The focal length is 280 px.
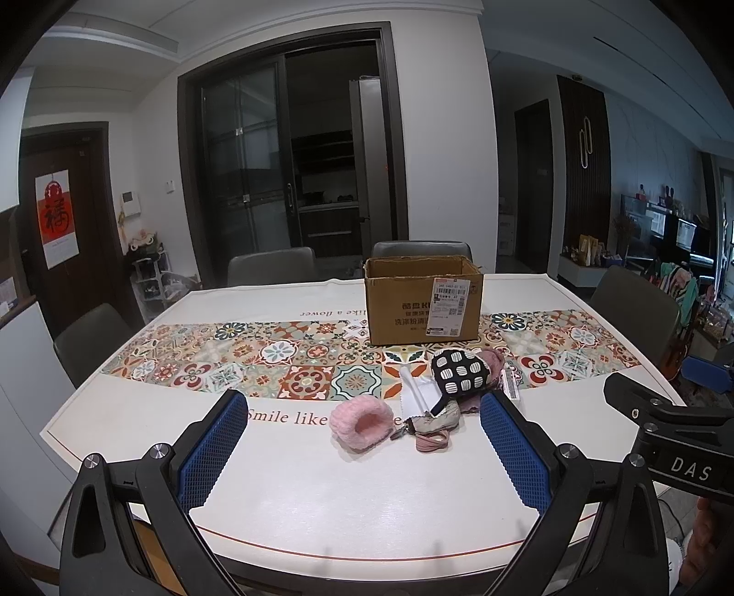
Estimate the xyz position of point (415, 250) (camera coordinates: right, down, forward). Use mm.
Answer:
(186, -223, 990)

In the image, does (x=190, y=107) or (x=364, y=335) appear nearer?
(x=364, y=335)

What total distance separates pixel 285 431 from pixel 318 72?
3.83 meters

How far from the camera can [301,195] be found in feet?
12.40

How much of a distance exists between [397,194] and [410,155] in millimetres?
260

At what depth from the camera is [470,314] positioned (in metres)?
0.55

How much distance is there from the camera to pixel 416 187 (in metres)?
1.56

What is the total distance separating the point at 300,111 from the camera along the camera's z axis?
304.6 cm

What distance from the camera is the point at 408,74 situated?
4.029ft

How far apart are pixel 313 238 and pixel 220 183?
199.4 cm

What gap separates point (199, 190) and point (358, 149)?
1.22 m

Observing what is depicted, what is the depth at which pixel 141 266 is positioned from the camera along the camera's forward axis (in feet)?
5.44

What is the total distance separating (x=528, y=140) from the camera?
2551 millimetres

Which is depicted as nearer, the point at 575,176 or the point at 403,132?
the point at 403,132

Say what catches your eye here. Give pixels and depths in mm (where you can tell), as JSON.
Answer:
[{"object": "white folded cloth", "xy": [419, 394], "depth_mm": 418}, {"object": "pink hair tie", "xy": [431, 441]}, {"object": "fluffy pink scrunchie", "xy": [363, 422], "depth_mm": 359}, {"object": "open cardboard box", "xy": [423, 305], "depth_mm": 544}]

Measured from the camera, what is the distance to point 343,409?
36.7 centimetres

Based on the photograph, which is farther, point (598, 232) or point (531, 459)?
point (598, 232)

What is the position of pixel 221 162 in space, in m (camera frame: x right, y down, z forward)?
(-1.022, -1.078, 1.639)
